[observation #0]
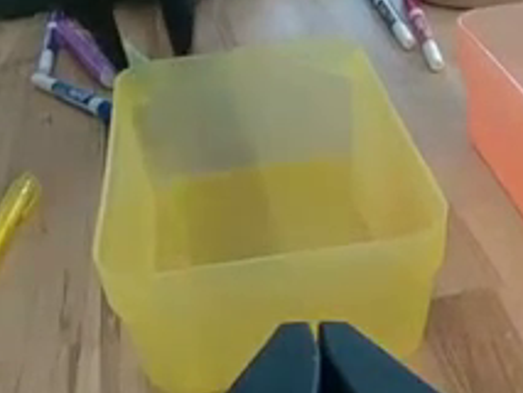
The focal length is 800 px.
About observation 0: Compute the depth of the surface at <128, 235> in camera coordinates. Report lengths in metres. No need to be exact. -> around 0.34 m
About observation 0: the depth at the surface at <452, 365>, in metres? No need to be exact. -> around 0.31 m
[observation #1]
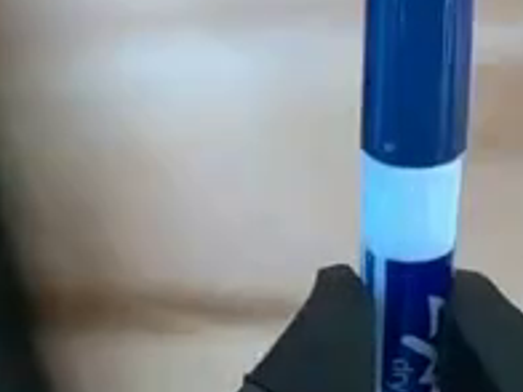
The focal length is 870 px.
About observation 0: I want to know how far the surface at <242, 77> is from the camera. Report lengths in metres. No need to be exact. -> around 0.42 m
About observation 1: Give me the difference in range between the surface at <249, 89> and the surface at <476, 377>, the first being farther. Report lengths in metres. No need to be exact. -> around 0.07 m
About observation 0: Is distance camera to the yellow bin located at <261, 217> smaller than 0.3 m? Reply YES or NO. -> NO
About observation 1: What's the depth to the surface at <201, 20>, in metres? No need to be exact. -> around 0.15 m
